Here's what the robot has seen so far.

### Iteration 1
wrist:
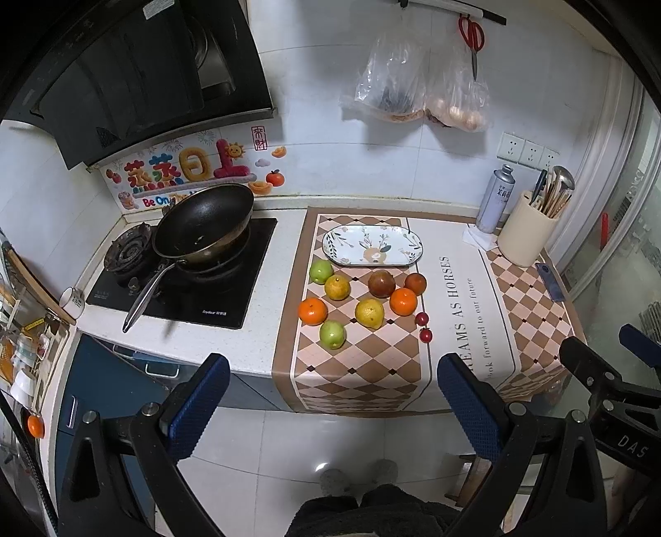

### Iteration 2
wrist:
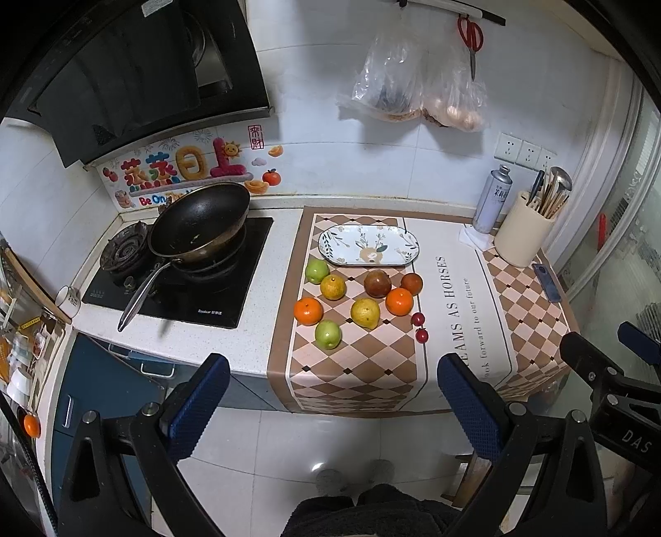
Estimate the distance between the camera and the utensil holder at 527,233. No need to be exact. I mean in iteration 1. 57 cm
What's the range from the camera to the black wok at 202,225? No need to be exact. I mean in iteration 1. 70 cm
